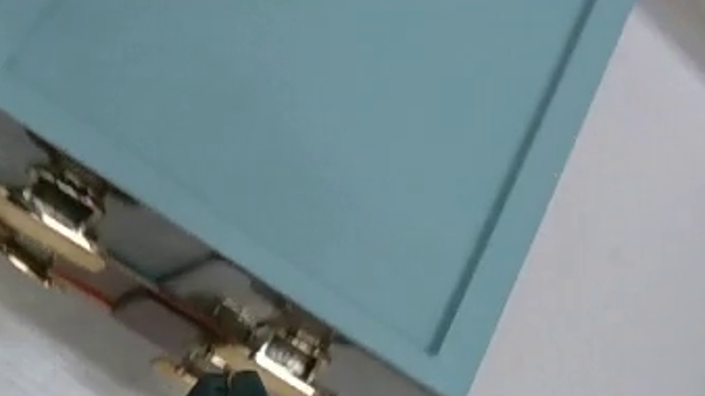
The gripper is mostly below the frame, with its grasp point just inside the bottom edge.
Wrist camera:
Give the horizontal offset in the image from the fingertips to the teal-topped drawer box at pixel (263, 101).
Roughly 0.7 cm to the right.
What depth would a depth sensor at the camera report for the teal-topped drawer box?
21.8 cm from the camera.
